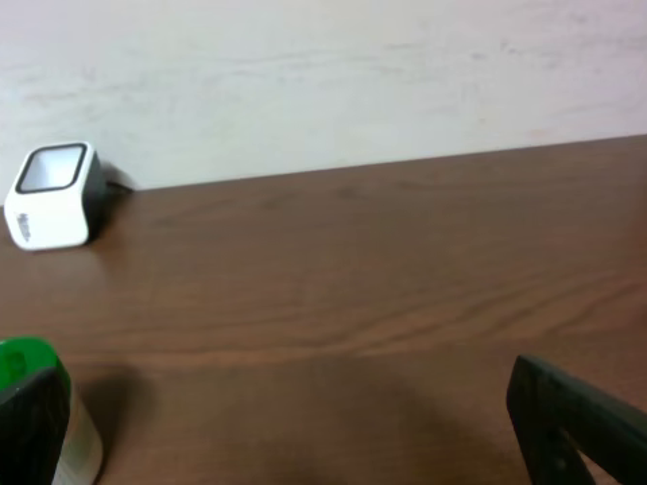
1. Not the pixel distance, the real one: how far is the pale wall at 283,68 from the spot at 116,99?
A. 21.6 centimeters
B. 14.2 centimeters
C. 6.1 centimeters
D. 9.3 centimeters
A. 21.6 centimeters
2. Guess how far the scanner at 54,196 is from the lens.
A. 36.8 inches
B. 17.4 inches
B. 17.4 inches
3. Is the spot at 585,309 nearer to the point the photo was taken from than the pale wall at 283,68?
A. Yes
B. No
A. Yes
